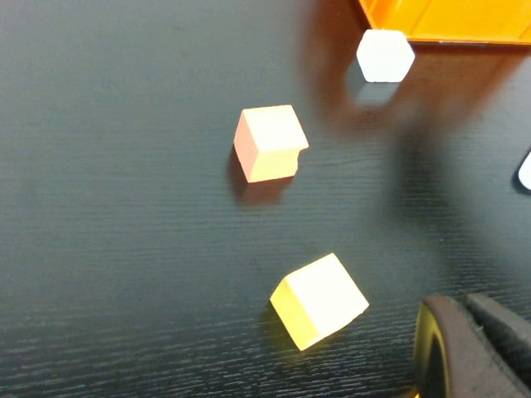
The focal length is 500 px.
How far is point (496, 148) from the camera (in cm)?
43.1
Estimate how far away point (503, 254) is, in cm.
36.9
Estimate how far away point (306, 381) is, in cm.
28.8
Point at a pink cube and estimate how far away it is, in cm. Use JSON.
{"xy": [270, 138], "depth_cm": 33.0}
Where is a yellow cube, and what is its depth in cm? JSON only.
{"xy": [318, 298], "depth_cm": 27.6}
